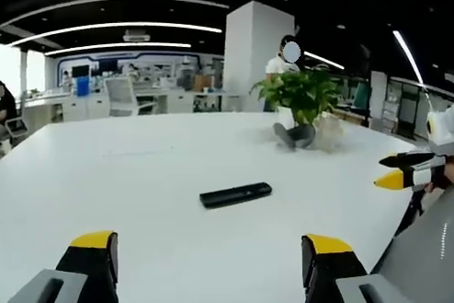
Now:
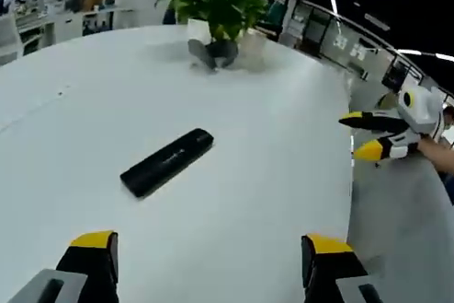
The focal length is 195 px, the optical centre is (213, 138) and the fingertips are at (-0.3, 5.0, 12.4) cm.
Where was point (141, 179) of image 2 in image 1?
[213, 198]
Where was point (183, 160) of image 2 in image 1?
[246, 197]
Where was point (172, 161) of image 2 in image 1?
[240, 196]
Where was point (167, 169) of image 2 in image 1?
[233, 199]
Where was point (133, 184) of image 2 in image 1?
[207, 201]
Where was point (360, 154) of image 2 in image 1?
[382, 183]
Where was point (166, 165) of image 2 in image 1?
[234, 196]
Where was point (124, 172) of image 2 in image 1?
[203, 193]
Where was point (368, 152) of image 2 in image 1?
[389, 180]
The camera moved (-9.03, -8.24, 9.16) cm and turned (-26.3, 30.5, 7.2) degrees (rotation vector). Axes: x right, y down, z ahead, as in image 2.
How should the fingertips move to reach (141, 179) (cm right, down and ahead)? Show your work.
In image 1: (213, 198)
Lens distortion: small
Corrected for the turn = (213, 198) rotated by (26.3, -30.5, -7.2) degrees = (101, 113)
Shift in y = 113 - 179 = -66 px
Pixels from centre = 113 - 138 = -25 px
Depth = (focal length * move down - pixels from centre * move ahead) / shift = (195 * (-8.24) - (-25) * 9.16) / (-66) = (-1606.8 - (-229)) / (-66) = -1377.8 / (-66) = 20.9 cm
Right of the camera ~ -8.3 cm
Down from the camera ~ 4.7 cm
Offset = (right, down, depth) - fingertips = (-8.3, 4.7, 20.9) - (-0.3, 5.0, 12.4) = (-8.0, -0.3, 8.5) cm
Between the fingers? no
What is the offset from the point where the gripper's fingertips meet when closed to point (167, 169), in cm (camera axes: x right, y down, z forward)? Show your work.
In image 1: (233, 199)
Lens distortion: small
Corrected for the turn = (233, 199) rotated by (26.3, -30.5, -7.2) degrees = (125, 111)
Shift in y = 111 - 169 = -58 px
Pixels from centre = 111 - 138 = -27 px
Depth = (focal length * move down - pixels from centre * move ahead) / shift = (195 * (-8.24) - (-27) * 9.16) / (-58) = (-1606.8 - (-247.32)) / (-58) = -1359.48 / (-58) = 23.4 cm
Right of the camera ~ -5.7 cm
Down from the camera ~ 3.9 cm
Offset = (right, down, depth) - fingertips = (-5.7, 3.9, 23.4) - (-0.3, 5.0, 12.4) = (-5.4, -1.1, 11.0) cm
Between the fingers? no
